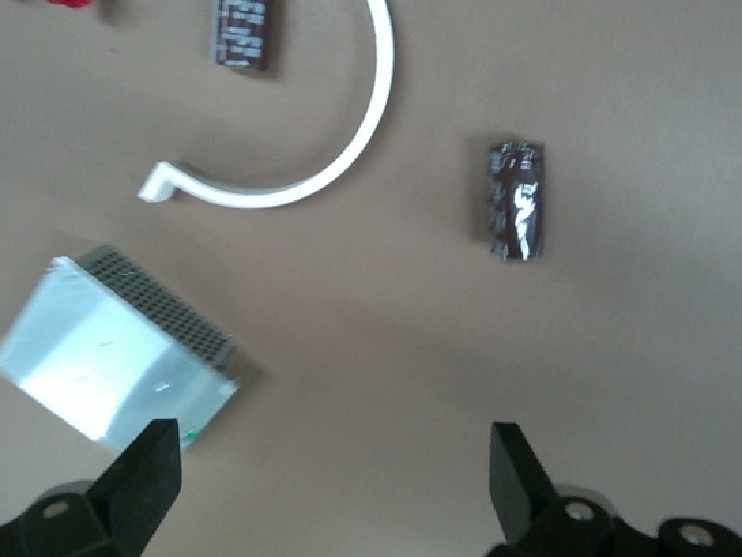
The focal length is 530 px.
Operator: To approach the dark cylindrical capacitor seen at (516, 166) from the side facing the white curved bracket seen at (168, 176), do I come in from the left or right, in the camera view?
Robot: left
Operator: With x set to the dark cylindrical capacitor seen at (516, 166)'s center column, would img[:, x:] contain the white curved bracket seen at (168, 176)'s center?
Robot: no
